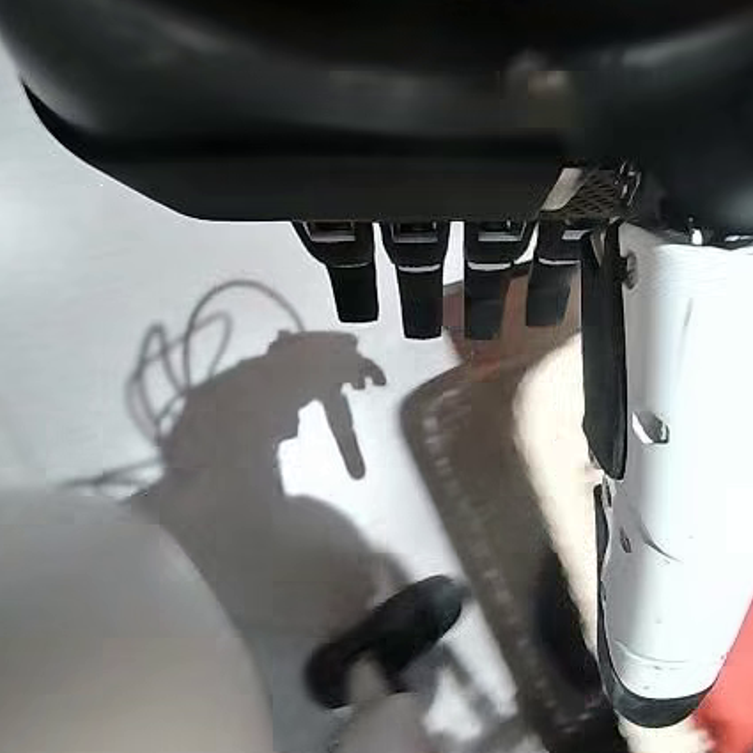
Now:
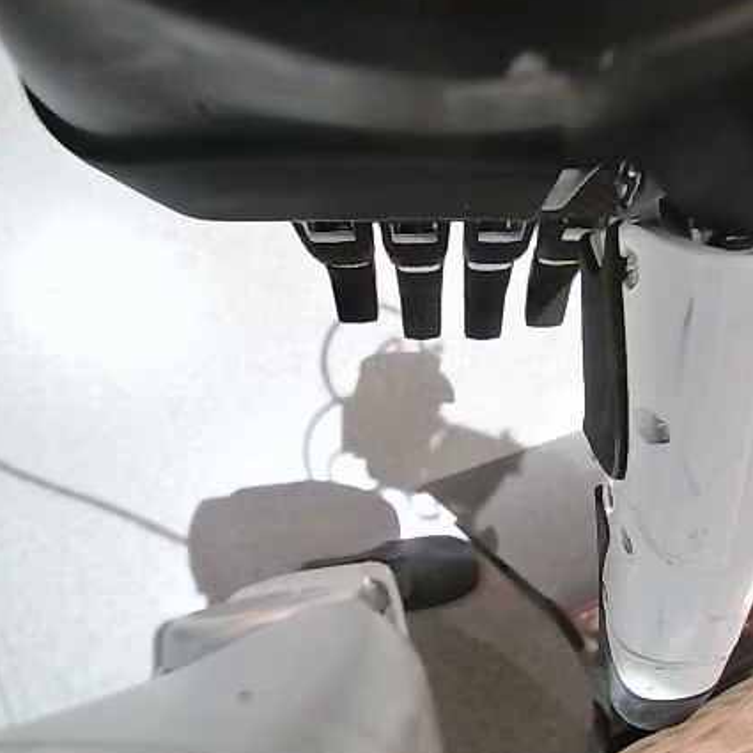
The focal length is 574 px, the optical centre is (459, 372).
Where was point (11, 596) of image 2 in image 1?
[30, 391]
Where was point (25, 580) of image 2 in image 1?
[41, 376]
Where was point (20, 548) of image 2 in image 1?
[31, 347]
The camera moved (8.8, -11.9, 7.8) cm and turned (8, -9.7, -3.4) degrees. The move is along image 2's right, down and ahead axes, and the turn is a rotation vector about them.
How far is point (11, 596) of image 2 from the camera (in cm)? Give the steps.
Match in image 1: (30, 391)
Lens distortion: small
With the camera's turn undone = (30, 391) rotated by (-8, 9.7, 3.4) degrees = (159, 446)
Disparity in y = 446 − 596 = -150 px
Pixels from centre = 446 − 372 = 74 px
Depth = (focal length × move down − pixels from centre × move ahead) / disparity = (574 × (-11.9) − 74 × 7.8) / (-150) = (-6830.6 − 577.2) / (-150) = -7407.8 / (-150) = 49.4 cm
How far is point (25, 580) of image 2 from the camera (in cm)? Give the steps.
Match in image 1: (41, 376)
Lens distortion: small
With the camera's turn undone = (41, 376) rotated by (-8, 9.7, 3.4) degrees = (170, 433)
Disparity in y = 433 − 580 = -147 px
Pixels from centre = 433 − 372 = 61 px
Depth = (focal length × move down − pixels from centre × move ahead) / disparity = (574 × (-11.9) − 61 × 7.8) / (-147) = (-6830.6 − 475.8) / (-147) = -7306.4 / (-147) = 49.7 cm
